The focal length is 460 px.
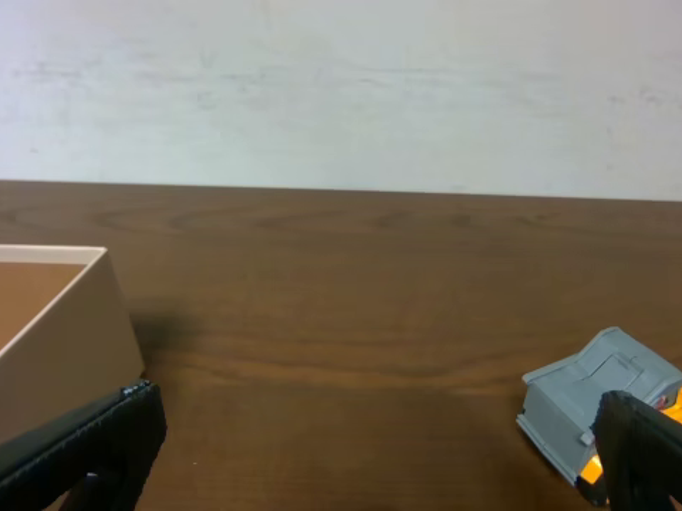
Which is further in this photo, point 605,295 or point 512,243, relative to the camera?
point 512,243

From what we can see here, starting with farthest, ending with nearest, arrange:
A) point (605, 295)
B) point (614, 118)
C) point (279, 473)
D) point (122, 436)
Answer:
point (614, 118)
point (605, 295)
point (279, 473)
point (122, 436)

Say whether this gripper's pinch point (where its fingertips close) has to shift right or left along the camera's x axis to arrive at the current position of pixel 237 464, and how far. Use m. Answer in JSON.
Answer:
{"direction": "left", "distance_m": 0.067}

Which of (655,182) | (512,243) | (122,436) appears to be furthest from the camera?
(655,182)

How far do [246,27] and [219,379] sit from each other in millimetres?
381

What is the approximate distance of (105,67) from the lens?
1.808 feet

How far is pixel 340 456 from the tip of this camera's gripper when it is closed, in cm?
20.1

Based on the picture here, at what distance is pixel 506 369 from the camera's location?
0.332m

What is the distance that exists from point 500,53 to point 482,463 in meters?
0.428

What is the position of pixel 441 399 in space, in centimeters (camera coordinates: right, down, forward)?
(6.9, 9.9, 31.1)

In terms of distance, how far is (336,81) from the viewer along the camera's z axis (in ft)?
1.732

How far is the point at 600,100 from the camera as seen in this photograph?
0.515 m

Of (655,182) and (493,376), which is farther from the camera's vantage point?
(655,182)

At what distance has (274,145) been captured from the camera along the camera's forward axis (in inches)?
22.71

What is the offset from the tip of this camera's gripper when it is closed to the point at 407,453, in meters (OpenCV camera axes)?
(0.033, 0.085, 0.182)

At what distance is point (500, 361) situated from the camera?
33.9 centimetres

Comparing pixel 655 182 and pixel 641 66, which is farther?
pixel 655 182

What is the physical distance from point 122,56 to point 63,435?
571 mm

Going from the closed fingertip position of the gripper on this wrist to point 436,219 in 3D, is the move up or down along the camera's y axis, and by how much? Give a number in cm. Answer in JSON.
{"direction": "up", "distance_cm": 7.7}

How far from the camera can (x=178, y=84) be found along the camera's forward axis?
21.66 inches

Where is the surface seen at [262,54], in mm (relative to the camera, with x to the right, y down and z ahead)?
(-87, -225, 521)

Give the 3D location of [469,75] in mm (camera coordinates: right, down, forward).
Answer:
(147, -205, 513)

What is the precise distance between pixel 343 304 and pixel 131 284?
0.646ft

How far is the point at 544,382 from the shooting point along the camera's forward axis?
24.0cm

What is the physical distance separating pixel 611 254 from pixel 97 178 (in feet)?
2.090

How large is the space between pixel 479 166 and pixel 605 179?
165mm

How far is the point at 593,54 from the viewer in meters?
0.491
